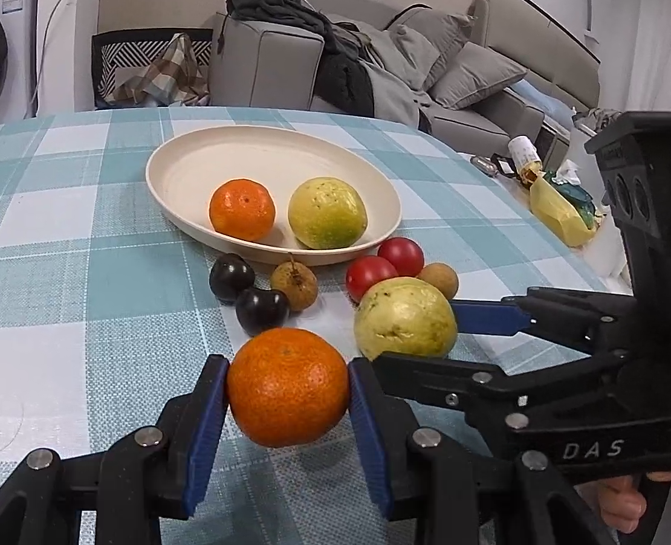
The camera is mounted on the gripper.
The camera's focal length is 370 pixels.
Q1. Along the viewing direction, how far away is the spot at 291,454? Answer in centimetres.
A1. Approximately 18 centimetres.

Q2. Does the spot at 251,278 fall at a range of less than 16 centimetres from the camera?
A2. no

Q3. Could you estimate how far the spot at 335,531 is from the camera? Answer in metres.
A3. 0.15 metres.

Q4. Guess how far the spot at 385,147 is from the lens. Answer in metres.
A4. Close to 0.58 metres.

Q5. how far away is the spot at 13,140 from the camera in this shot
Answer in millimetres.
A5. 336 millimetres or so.

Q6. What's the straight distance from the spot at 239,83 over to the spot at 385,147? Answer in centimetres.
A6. I'd say 93 centimetres.

